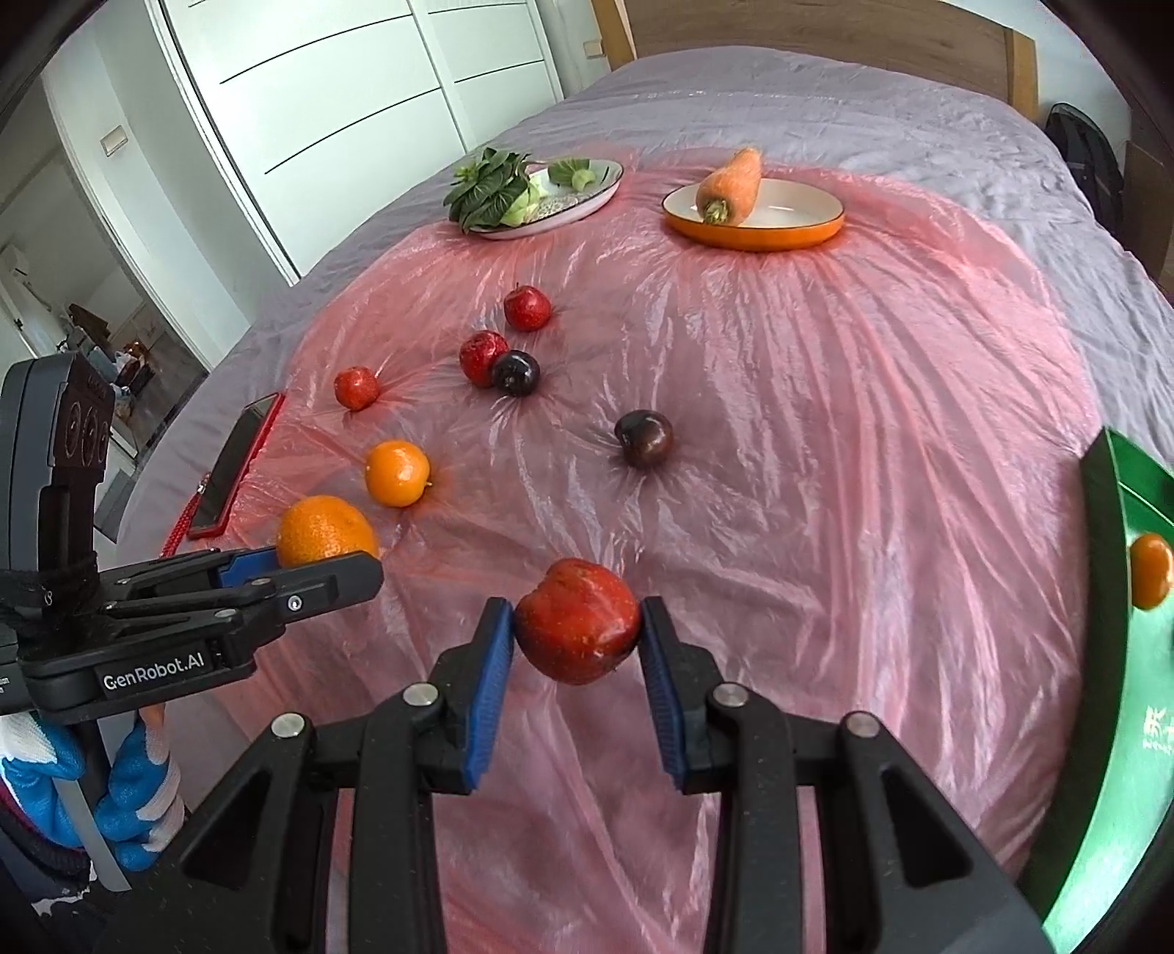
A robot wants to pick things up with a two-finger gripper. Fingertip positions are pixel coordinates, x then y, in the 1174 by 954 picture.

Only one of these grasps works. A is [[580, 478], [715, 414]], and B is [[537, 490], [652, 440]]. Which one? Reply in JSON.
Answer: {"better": "A", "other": "finger_hits_object"}

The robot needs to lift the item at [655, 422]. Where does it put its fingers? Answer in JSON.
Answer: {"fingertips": [[597, 453], [697, 429]]}

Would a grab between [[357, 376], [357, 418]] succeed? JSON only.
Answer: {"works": true}

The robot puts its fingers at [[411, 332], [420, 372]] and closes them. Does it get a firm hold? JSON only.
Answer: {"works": false, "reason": "misses"}

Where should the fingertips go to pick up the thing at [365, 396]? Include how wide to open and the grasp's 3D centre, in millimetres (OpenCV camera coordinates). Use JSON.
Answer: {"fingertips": [[346, 423], [373, 367]], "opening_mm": 57, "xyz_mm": [-157, -72, 300]}

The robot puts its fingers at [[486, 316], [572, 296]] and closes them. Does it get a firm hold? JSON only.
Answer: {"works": true}

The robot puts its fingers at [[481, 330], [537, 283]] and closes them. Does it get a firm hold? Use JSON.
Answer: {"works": false, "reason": "slips"}

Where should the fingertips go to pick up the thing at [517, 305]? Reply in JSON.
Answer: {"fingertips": [[492, 335], [557, 285]]}

